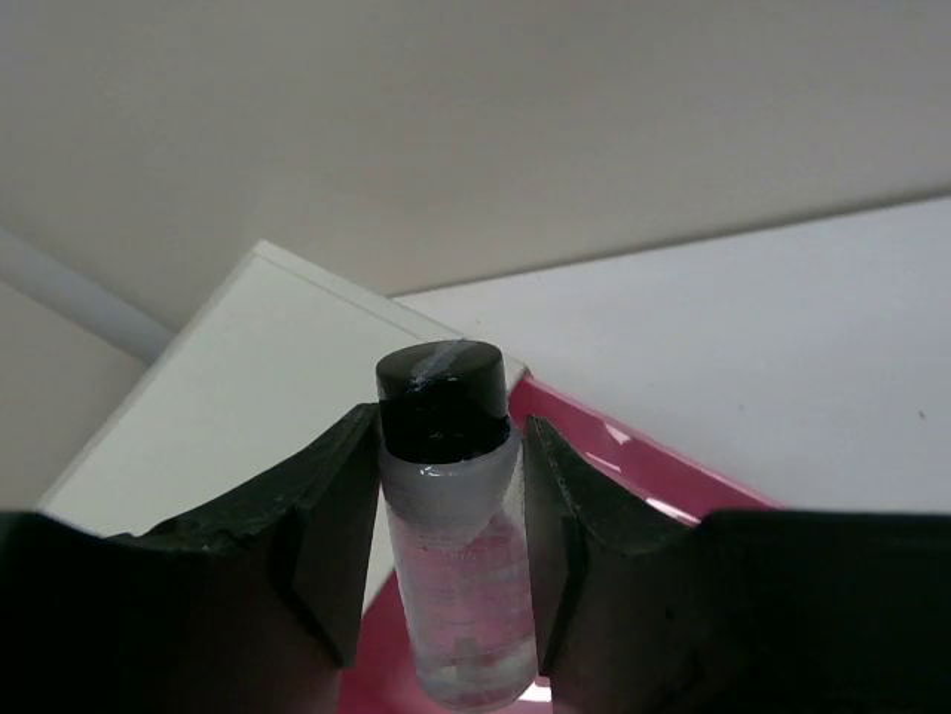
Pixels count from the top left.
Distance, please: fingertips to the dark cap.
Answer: I estimate 3.1 cm.
